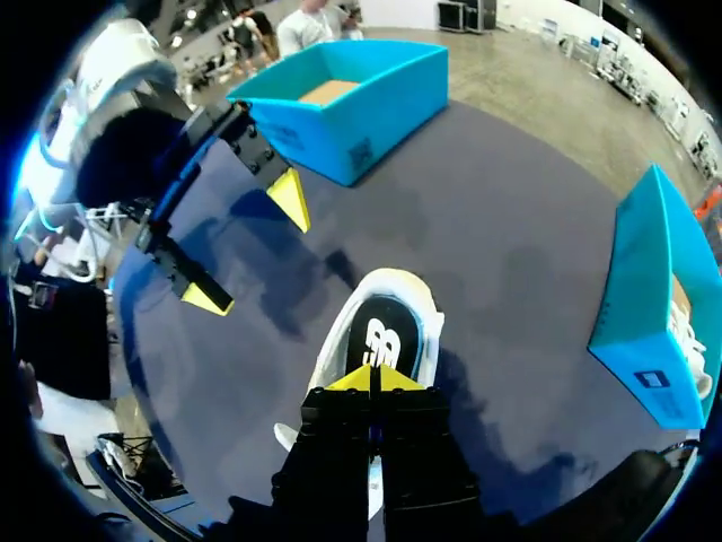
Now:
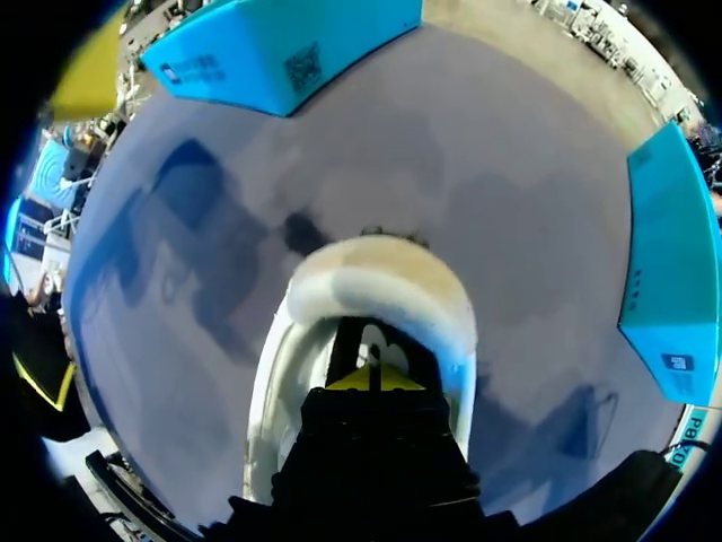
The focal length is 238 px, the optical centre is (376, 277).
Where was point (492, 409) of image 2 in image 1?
[466, 396]
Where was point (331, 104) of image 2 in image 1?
[378, 180]
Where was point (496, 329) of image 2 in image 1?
[471, 338]
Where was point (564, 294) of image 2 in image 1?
[528, 321]
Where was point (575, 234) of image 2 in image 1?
[544, 279]
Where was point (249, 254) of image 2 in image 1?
[318, 275]
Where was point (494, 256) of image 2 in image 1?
[473, 292]
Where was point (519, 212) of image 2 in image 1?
[496, 264]
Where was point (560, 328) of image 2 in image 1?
[523, 345]
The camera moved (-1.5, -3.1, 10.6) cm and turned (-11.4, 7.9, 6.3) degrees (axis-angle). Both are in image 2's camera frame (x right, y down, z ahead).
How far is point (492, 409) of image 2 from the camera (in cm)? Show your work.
Match in image 1: (466, 396)
Lens distortion: too large to triangulate
Estimated depth ~ 14.9 cm
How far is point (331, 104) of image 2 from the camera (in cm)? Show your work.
Match in image 1: (378, 180)
Lens distortion: too large to triangulate
Estimated depth ~ 18.7 cm
